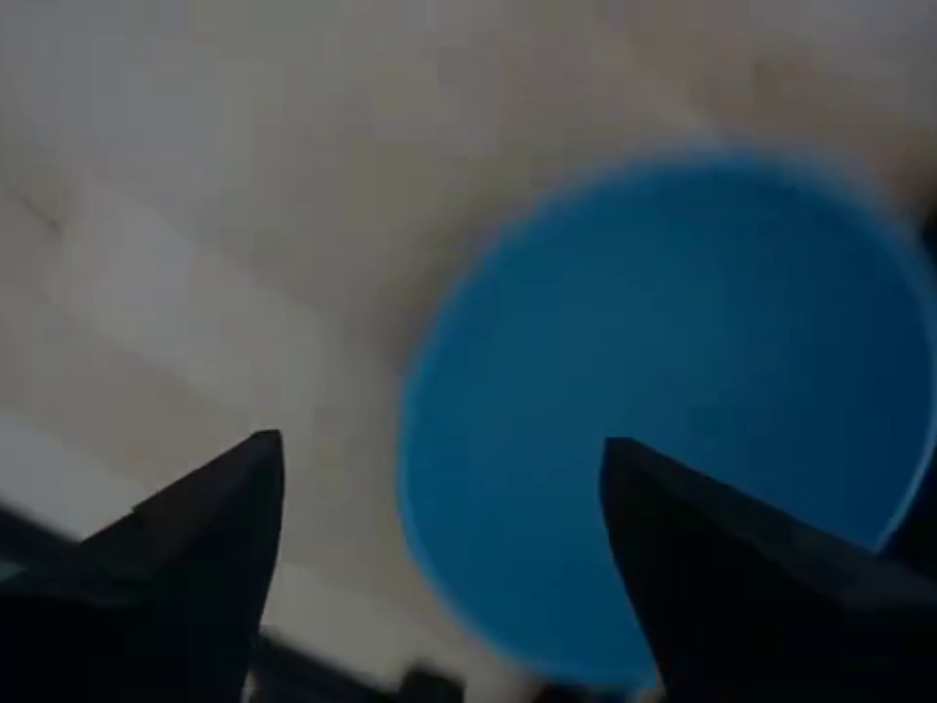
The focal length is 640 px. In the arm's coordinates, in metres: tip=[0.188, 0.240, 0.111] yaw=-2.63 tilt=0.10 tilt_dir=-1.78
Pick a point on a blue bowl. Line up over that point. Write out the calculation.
Blue bowl: at (668, 391)
Going straight down, the gripper lands at: (384, 311)
Gap right in the image ≈ 0.101 m
Gap up in the image ≈ -0.028 m
Image right, in the arm's axes = (cos(yaw), sin(yaw)) = (cos(-2.63), sin(-2.63)) = (-0.872, -0.490)
Image up, in the arm's axes = (-sin(yaw), cos(yaw)) = (0.490, -0.872)
Move = gap right × image right + gap up × image up = 0.101 × (-0.872, -0.490) + (-0.028) × (0.490, -0.872) = (-0.102, -0.025) m
New position = tip + move = (0.188, 0.240) + (-0.102, -0.025) = (0.086, 0.215) m
Distance to move = √((-0.102)² + (-0.025)²) = 0.105 m
Already lined up (within 0.02 m)? 0.105 ≥ 0.02, so no
